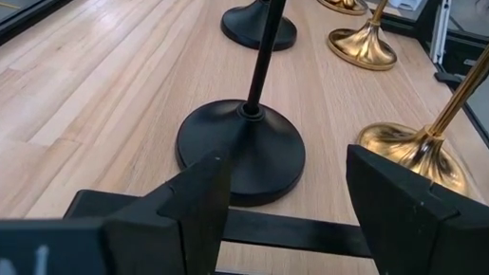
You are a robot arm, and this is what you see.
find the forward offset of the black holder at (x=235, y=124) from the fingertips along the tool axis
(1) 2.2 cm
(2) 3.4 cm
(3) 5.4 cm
3
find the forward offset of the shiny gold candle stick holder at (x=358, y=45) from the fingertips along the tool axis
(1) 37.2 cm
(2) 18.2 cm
2
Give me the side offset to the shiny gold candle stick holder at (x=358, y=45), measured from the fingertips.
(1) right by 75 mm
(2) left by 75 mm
1
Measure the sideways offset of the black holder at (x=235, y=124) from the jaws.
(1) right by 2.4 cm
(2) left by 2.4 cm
2
